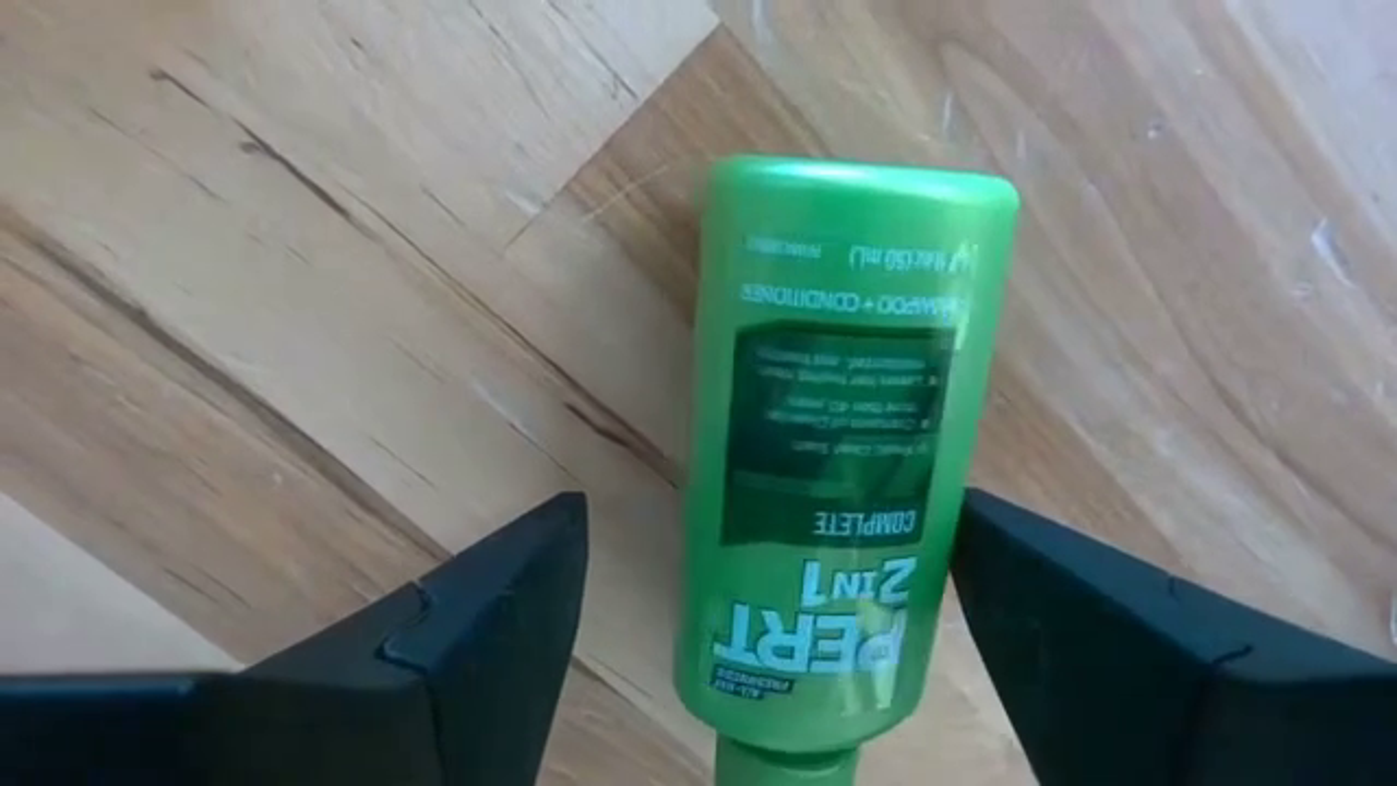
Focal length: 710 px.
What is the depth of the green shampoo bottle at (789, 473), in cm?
9.3
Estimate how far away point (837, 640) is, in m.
0.093
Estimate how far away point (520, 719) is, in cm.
7.7
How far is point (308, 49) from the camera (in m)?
0.095
